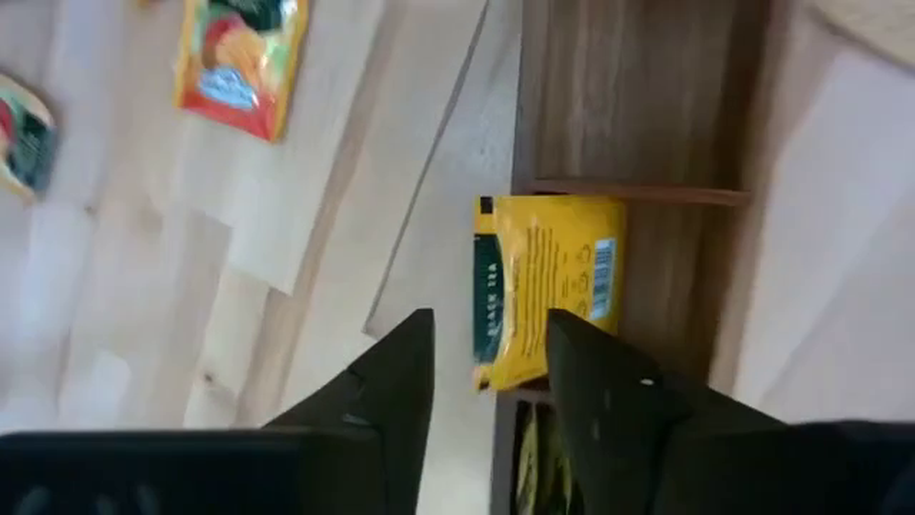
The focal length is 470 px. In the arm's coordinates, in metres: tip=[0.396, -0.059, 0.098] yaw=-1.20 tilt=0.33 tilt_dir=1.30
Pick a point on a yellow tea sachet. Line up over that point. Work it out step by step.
Yellow tea sachet: pixel (551, 286)
Going straight down, the gripper lands at: (524, 292)
Error right in the image: about 0.007 m
Error up in the image: about -0.001 m
Image right, in the arm's axes = (cos(yaw), sin(yaw)) = (cos(-1.20), sin(-1.20)) = (0.362, -0.932)
Image up, in the arm's axes = (-sin(yaw), cos(yaw)) = (0.932, 0.362)
Move = error right * image right + error up * image up = 0.007 * (0.362, -0.932) + (-0.001) * (0.932, 0.362) = (0.002, -0.007) m
Target = tip + move = (0.396, -0.059) + (0.002, -0.007) = (0.398, -0.066) m
Distance to move = sqrt(0.002^2 + (-0.007)^2) = 0.007 m
Lined up before the move (within 0.02 m)? 0.007 < 0.02, so yes
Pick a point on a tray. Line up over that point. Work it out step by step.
Tray: pixel (645, 99)
Going straight down, the gripper lands at: (524, 292)
Error right in the image: about 0.038 m
Error up in the image: about 0.068 m
Image right, in the arm's axes = (cos(yaw), sin(yaw)) = (cos(-1.20), sin(-1.20)) = (0.362, -0.932)
Image up, in the arm's axes = (-sin(yaw), cos(yaw)) = (0.932, 0.362)
Move = error right * image right + error up * image up = 0.038 * (0.362, -0.932) + 0.068 * (0.932, 0.362) = (0.077, -0.011) m
Target = tip + move = (0.396, -0.059) + (0.077, -0.011) = (0.473, -0.070) m
Distance to move = sqrt(0.077^2 + (-0.011)^2) = 0.078 m
Lined up before the move (within 0.02 m)? 0.078 >= 0.02, so no
